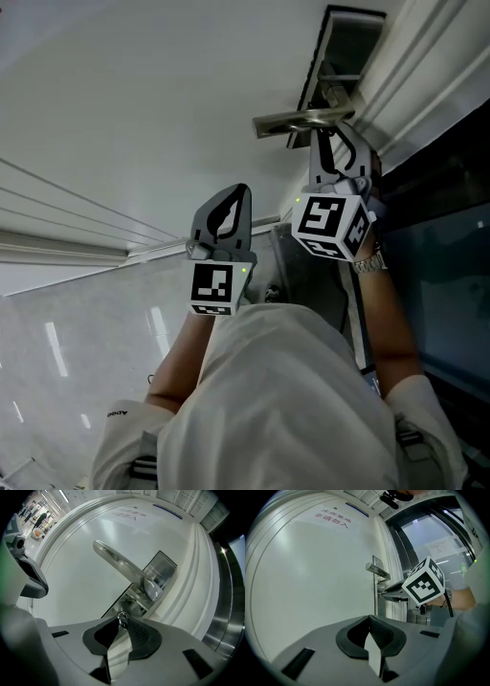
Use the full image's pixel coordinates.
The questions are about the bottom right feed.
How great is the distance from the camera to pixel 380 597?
0.252m

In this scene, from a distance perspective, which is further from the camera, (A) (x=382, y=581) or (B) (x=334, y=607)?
(A) (x=382, y=581)

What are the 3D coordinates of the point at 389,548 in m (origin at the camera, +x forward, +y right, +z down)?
(0.361, 0.159, -0.289)

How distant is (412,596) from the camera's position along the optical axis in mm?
106

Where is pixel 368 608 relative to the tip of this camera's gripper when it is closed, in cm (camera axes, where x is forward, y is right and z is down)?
(10.1, -0.4, 2.5)

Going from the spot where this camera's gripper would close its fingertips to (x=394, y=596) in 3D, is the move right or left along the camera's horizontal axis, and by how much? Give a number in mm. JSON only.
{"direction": "right", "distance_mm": 75}

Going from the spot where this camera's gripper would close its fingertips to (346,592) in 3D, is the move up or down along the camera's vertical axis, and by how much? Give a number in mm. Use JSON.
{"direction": "up", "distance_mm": 39}

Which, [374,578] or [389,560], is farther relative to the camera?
[389,560]

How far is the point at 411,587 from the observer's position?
101 millimetres

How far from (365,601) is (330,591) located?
0.119m

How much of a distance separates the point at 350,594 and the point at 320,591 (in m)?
0.083

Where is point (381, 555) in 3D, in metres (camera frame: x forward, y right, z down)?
(0.343, 0.092, -0.215)

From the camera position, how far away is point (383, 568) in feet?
1.030

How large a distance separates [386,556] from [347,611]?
0.357 metres

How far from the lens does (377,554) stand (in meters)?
0.310

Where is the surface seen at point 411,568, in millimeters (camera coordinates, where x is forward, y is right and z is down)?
(536, 489, -217)

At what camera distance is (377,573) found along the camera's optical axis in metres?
0.183

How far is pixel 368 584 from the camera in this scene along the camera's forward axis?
23.2cm

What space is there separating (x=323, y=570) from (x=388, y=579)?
23.0 cm

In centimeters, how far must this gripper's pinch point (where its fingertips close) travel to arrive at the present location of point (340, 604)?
9.3

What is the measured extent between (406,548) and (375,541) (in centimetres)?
55.4

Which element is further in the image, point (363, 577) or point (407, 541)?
point (407, 541)

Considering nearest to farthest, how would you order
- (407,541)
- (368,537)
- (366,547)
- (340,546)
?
(340,546) < (366,547) < (368,537) < (407,541)

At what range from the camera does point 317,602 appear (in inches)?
4.39

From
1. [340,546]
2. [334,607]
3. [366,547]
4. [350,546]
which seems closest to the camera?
[334,607]

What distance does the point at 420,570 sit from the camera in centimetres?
7.7

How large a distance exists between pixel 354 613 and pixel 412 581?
176mm
